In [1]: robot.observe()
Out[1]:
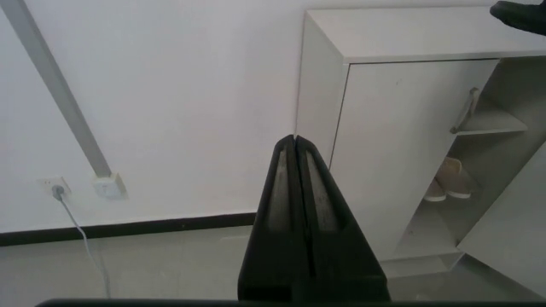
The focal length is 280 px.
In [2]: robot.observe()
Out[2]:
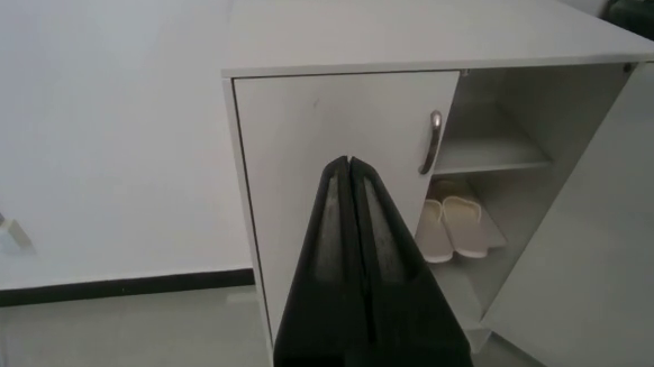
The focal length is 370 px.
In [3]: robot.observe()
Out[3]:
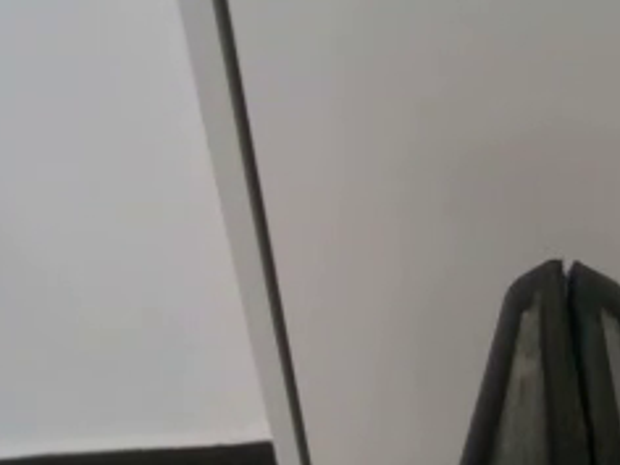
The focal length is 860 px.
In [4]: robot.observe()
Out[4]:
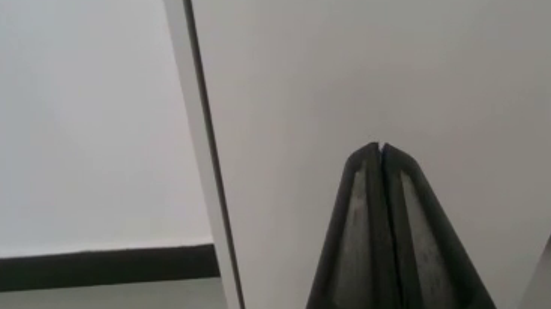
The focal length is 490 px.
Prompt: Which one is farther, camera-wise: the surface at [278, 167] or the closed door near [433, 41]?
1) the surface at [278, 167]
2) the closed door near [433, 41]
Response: 1) the surface at [278, 167]

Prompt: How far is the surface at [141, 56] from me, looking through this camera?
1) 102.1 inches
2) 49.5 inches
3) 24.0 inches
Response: 3) 24.0 inches

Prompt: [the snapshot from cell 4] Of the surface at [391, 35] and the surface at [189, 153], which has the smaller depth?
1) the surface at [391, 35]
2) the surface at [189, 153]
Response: 1) the surface at [391, 35]

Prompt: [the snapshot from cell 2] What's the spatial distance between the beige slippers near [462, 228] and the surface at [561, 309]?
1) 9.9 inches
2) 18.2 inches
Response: 1) 9.9 inches

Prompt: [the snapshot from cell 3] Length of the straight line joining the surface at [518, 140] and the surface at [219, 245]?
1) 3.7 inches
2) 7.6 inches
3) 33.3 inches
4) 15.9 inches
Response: 4) 15.9 inches

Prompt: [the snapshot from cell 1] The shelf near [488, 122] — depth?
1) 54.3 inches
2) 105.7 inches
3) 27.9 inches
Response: 3) 27.9 inches

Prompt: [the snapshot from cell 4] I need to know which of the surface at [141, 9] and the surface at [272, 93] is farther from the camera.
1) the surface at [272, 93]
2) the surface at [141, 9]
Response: 2) the surface at [141, 9]

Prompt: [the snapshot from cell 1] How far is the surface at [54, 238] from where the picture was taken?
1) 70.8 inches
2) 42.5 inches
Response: 2) 42.5 inches

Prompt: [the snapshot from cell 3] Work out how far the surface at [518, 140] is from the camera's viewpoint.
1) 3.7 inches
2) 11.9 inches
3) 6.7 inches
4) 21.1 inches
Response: 2) 11.9 inches

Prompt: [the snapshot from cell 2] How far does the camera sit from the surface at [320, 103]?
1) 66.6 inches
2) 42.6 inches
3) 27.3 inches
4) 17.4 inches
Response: 4) 17.4 inches

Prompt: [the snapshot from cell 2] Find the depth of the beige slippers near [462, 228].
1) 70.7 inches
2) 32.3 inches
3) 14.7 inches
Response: 2) 32.3 inches

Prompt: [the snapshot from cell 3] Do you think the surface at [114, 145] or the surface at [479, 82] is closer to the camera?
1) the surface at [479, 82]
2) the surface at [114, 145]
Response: 1) the surface at [479, 82]

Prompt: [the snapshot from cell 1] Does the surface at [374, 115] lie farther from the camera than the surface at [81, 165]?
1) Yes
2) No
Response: 2) No

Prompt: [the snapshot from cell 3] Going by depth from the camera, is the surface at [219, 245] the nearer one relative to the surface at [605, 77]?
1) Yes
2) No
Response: 2) No

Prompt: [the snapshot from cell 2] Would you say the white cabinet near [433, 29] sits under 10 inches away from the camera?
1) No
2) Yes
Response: 1) No

